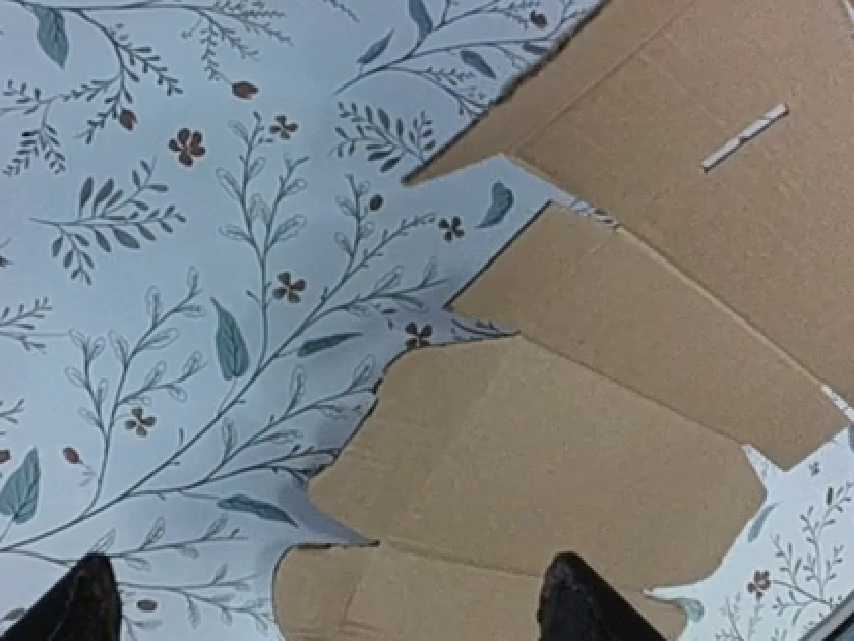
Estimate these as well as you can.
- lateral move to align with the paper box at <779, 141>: 123 mm right
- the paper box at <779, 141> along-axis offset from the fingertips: 96 mm
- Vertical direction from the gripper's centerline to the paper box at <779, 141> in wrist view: up
